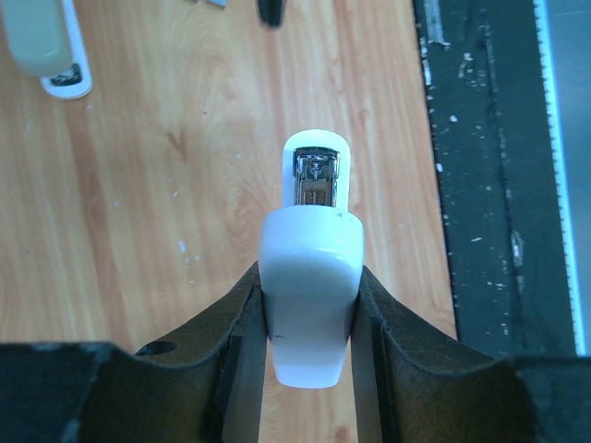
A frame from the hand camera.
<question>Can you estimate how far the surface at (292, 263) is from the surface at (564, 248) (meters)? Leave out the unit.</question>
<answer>0.358</answer>
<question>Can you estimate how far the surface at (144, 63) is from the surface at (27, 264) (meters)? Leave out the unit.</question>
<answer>0.161</answer>
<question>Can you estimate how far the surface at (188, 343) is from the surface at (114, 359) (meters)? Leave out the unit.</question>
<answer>0.041</answer>
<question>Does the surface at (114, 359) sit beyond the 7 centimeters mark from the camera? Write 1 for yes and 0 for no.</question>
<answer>0</answer>
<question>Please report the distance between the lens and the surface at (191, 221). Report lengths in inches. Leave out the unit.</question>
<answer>11.7</answer>
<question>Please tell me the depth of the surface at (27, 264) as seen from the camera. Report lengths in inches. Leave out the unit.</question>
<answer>10.9</answer>
